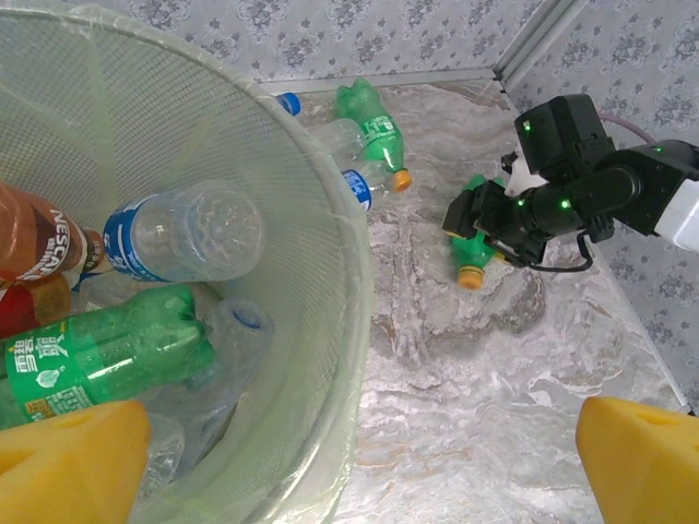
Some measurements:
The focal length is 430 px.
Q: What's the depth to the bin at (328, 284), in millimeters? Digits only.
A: 216
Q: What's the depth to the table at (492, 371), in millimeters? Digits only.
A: 531
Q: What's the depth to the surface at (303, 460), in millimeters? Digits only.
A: 156
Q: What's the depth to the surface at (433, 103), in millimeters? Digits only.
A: 688
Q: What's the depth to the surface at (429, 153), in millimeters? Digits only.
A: 642
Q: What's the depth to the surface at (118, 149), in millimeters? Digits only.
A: 278
